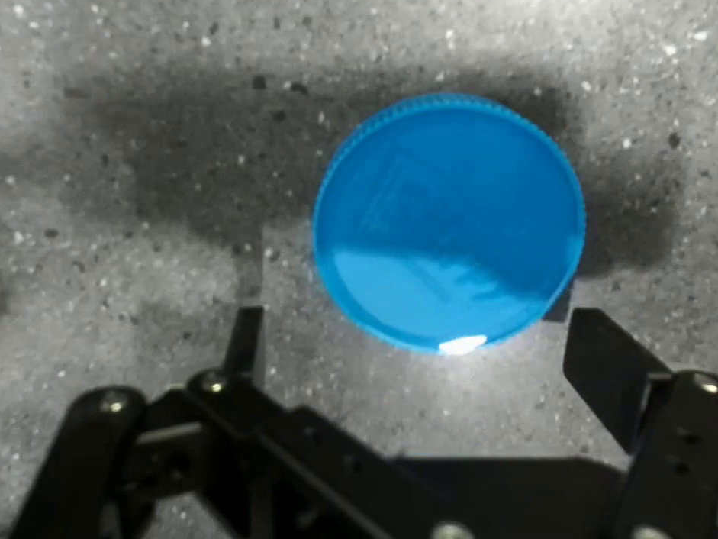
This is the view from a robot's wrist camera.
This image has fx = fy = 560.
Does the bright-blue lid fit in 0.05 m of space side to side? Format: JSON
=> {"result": false}
